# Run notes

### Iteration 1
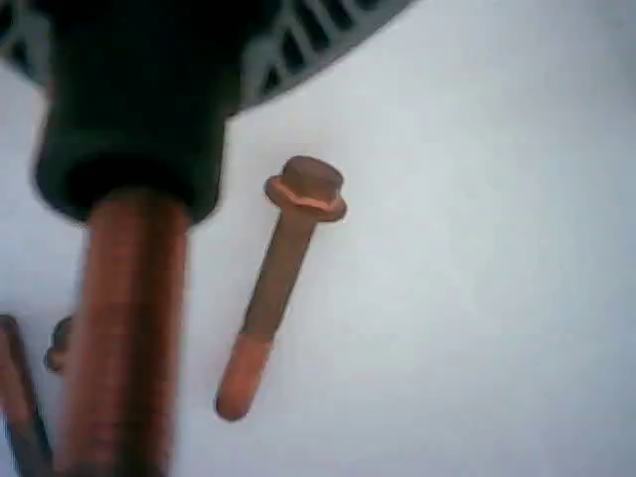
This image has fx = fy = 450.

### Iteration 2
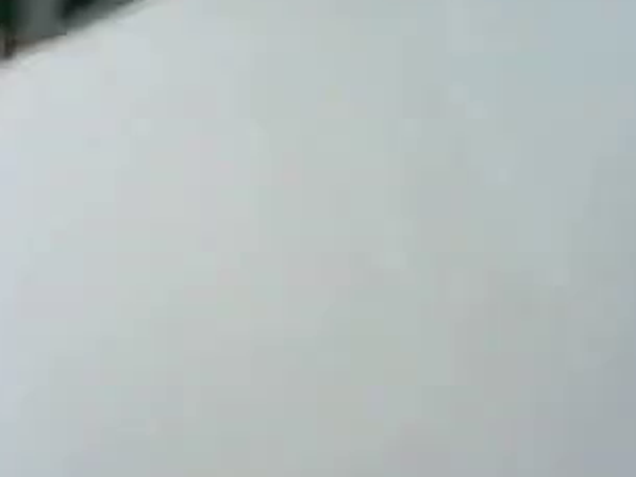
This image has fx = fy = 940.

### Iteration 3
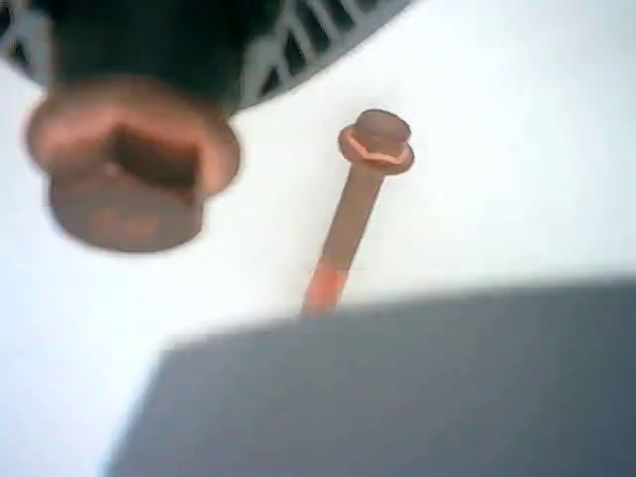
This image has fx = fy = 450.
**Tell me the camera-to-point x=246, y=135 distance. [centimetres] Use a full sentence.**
The camera sees point x=246, y=135 at a depth of 37.1 cm.

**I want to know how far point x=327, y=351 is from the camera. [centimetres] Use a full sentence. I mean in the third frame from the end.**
The z-distance from the camera to point x=327, y=351 is 24.0 cm.

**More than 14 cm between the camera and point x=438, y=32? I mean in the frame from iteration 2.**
Yes.

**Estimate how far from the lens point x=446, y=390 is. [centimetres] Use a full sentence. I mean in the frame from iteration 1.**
Seen from the camera, point x=446, y=390 lies at a depth of 23.9 cm.

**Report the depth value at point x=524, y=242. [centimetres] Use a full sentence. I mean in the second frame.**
The estimated depth of point x=524, y=242 from the camera is 23.2 cm.

